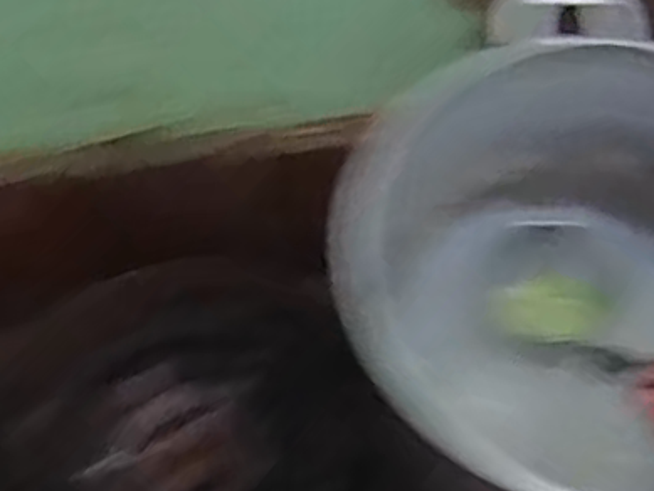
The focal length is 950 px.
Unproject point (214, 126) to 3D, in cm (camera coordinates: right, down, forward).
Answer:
(-11.6, -12.5, 103.0)

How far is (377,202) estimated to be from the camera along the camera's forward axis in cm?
101.7

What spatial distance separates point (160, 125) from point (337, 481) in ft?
1.435

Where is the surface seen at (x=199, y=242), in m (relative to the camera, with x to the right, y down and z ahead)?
(-0.142, -0.003, 1.108)

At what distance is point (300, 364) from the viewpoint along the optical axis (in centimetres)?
111.4

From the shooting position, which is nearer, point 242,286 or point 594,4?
point 594,4

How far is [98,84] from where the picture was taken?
1005 mm

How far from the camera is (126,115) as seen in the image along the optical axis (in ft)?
3.365

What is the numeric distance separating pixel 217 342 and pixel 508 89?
0.449m

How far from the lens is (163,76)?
0.995 metres

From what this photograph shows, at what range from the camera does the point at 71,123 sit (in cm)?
103.1

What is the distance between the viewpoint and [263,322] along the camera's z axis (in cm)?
112.0

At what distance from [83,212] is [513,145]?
0.477m

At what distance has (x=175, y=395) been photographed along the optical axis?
3.620ft

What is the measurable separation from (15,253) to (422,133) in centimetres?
46.5

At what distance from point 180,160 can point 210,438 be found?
307 mm

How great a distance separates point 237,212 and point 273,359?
0.173 metres

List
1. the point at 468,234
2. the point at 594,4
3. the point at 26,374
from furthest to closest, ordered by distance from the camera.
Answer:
the point at 26,374
the point at 468,234
the point at 594,4

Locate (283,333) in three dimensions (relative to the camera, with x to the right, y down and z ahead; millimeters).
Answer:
(-48, 102, 1118)

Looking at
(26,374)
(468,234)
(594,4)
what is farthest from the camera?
(26,374)

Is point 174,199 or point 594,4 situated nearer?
point 594,4

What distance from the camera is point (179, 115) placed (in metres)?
1.023
